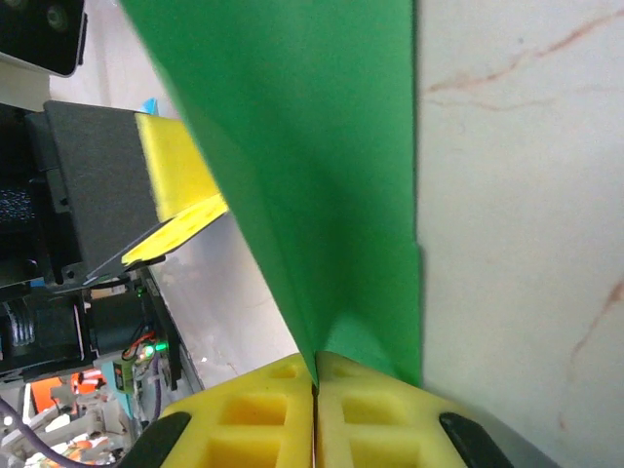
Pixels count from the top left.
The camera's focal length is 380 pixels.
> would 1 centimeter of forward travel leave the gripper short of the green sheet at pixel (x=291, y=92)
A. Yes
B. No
A
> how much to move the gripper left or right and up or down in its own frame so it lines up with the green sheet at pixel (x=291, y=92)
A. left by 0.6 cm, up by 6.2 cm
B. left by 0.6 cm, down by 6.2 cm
A
